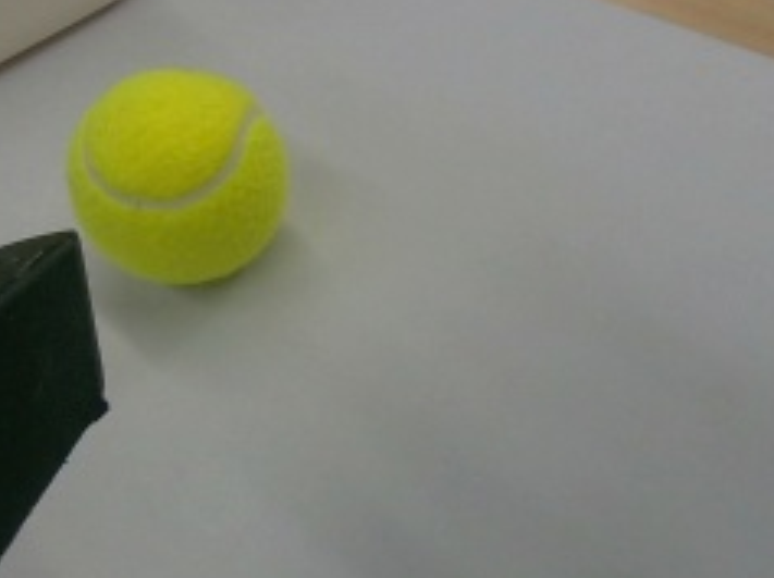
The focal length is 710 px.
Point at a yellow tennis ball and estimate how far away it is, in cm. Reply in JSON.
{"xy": [177, 148], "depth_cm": 19.5}
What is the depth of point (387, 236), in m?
0.25
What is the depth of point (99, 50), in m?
0.34
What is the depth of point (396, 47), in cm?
33.3
